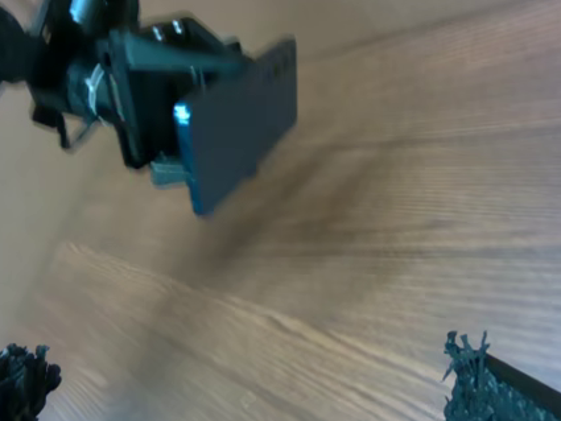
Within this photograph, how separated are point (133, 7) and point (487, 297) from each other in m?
0.38

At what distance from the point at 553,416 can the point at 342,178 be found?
1.383 feet

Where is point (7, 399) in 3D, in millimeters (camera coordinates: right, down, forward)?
(-52, 36, 77)

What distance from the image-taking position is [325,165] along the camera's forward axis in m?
0.51

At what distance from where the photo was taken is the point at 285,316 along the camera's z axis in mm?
439

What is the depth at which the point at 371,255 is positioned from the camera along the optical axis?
411 mm

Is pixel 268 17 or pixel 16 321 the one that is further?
pixel 16 321

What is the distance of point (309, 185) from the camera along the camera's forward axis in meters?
0.51

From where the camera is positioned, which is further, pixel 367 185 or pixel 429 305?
pixel 367 185

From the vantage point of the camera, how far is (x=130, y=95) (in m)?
0.30

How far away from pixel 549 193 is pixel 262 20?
1.489 feet

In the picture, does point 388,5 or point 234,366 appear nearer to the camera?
point 234,366

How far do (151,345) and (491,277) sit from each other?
0.41 metres

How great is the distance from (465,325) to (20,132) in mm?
896

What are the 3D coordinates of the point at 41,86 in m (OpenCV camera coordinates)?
(-0.195, -0.101, 0.337)

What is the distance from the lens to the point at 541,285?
312 mm

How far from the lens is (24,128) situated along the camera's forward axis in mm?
859

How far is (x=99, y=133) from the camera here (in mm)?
956

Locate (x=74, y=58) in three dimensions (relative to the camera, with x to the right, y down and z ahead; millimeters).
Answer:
(-168, -124, 338)

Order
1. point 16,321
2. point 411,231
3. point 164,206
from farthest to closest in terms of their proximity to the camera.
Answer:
point 16,321 → point 164,206 → point 411,231

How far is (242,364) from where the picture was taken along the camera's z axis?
44.3cm

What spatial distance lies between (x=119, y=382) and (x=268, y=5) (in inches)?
21.78

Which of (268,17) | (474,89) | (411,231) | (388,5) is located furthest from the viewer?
(268,17)
